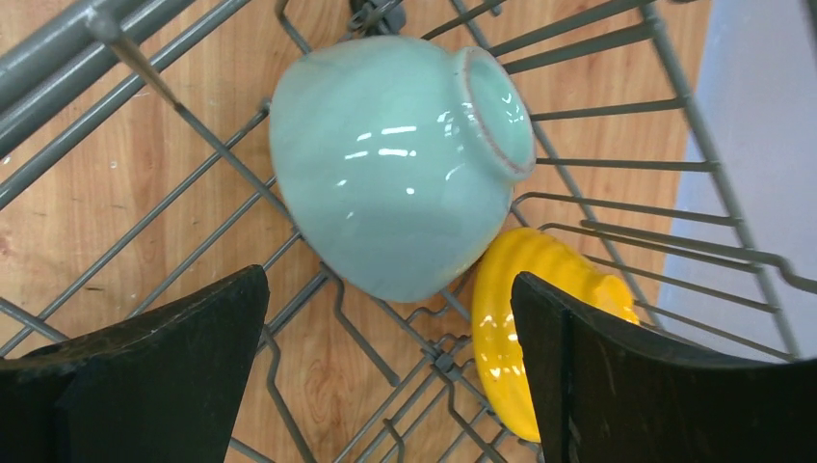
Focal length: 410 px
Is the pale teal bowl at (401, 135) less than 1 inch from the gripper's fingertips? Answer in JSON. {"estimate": false}
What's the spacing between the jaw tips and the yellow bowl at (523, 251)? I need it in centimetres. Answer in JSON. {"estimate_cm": 11.1}
